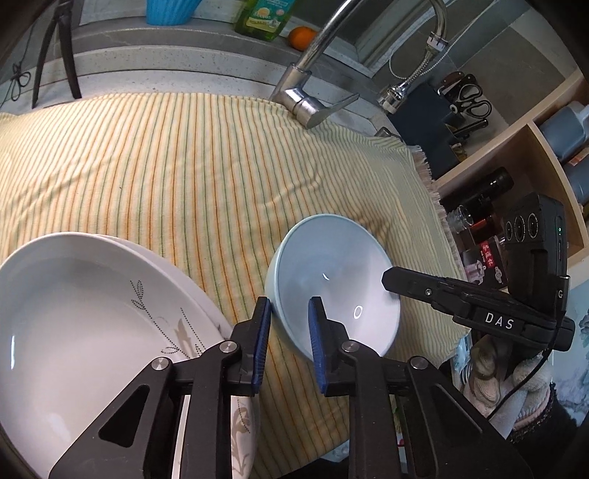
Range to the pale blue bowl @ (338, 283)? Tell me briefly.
Approximately 6.6 in.

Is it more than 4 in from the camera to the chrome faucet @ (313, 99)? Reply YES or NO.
YES.

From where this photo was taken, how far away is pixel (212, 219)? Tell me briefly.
About 6.9 in.

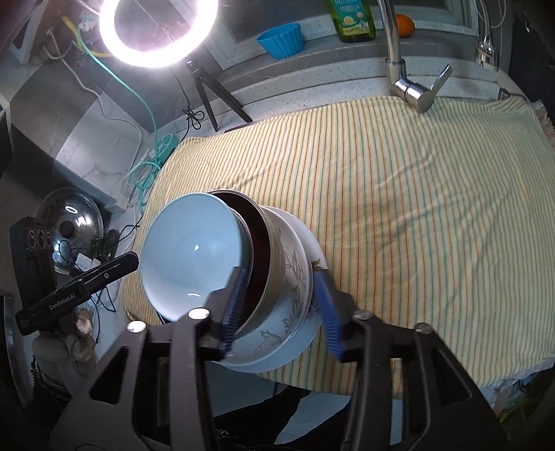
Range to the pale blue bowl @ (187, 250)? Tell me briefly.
Approximately 6.8 in.

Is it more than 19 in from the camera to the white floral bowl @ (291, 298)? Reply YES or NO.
NO.

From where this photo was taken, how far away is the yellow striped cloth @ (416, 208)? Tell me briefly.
About 8.2 in.

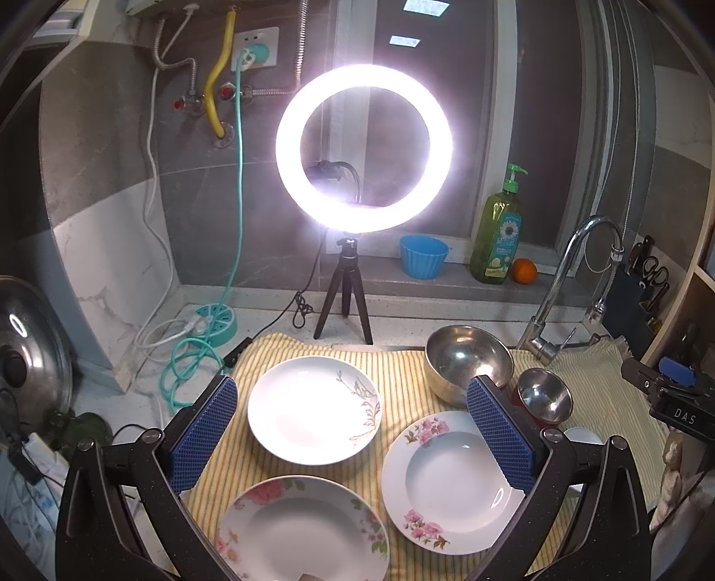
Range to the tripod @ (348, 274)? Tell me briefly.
Approximately 18.2 in.

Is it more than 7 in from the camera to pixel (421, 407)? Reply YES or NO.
YES.

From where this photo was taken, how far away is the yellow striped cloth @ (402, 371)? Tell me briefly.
About 17.1 in.

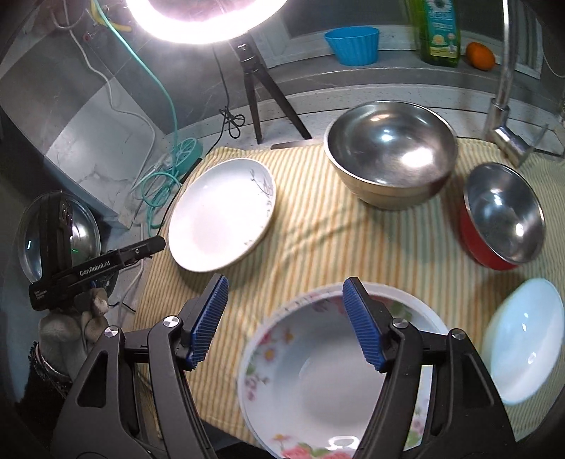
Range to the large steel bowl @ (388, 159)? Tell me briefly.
Approximately 8.9 in.

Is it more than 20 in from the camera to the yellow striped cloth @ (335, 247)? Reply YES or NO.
NO.

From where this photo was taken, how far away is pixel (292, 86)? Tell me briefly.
About 15.0 in.

